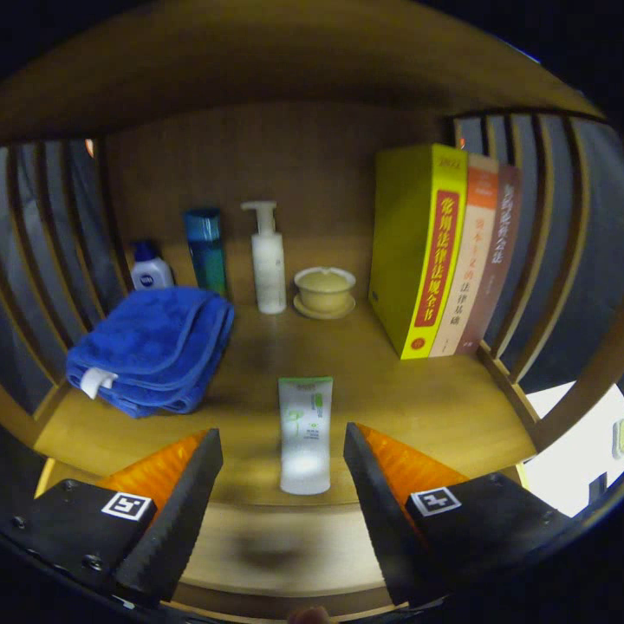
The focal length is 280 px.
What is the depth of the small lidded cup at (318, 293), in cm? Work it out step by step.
Real size ≈ 8.0 cm
Edges: (296, 293), (352, 293)
Size in pixels = 352 - 296 = 56 px
Depth = focal length * real size / size in pixels = 280 * 8.0 / 56 = 40.0 cm
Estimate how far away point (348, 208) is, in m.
0.390
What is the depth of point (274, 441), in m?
0.236
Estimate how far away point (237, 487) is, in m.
0.192
